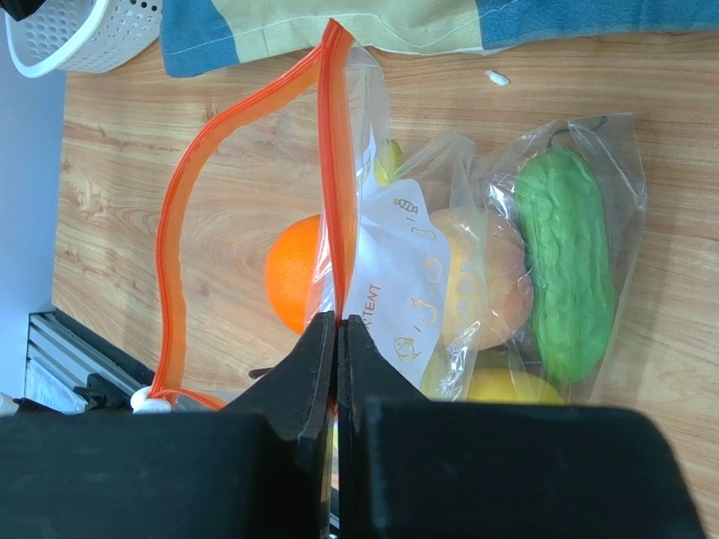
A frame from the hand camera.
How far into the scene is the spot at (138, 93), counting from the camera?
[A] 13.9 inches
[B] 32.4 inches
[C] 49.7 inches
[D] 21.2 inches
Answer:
[D]
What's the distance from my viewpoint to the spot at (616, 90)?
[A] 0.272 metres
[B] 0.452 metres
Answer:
[A]
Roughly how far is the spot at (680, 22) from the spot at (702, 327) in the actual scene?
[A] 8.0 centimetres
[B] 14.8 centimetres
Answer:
[B]
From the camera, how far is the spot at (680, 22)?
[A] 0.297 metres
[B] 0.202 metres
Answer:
[B]
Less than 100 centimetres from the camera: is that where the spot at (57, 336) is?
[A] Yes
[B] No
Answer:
[A]
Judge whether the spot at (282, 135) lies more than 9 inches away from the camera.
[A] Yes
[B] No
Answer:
[A]
